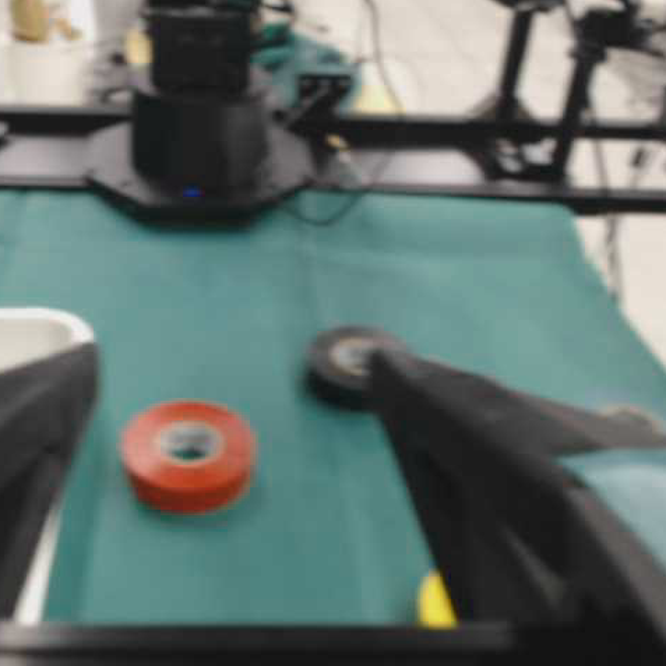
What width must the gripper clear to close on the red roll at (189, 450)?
7.4 centimetres
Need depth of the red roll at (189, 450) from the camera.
51.9 centimetres
